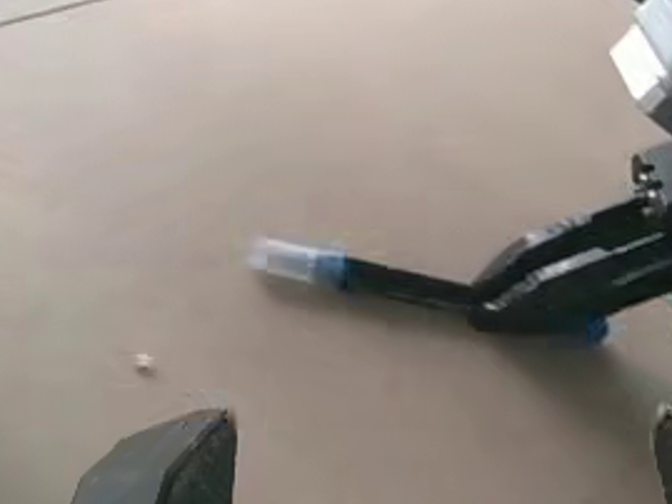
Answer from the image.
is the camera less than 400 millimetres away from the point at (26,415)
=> Yes
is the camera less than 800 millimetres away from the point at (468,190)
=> Yes
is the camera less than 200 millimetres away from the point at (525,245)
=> No
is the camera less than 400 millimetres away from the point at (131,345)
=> Yes
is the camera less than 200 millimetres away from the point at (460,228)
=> No
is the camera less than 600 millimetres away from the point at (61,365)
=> Yes
